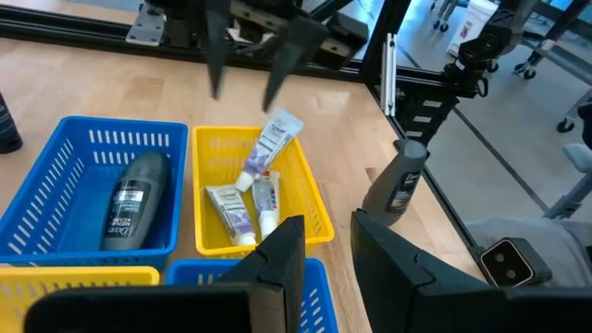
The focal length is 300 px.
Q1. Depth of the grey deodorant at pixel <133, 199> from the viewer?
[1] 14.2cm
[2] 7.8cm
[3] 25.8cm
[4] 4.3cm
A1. [3] 25.8cm

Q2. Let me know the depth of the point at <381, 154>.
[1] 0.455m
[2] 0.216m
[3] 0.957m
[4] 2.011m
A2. [1] 0.455m

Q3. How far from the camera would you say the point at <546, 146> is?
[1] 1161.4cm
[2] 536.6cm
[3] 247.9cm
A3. [3] 247.9cm

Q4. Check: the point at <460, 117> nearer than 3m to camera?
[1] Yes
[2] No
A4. [1] Yes

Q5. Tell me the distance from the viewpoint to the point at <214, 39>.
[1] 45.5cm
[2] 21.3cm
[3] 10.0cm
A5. [2] 21.3cm

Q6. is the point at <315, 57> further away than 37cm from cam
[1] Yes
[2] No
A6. [2] No

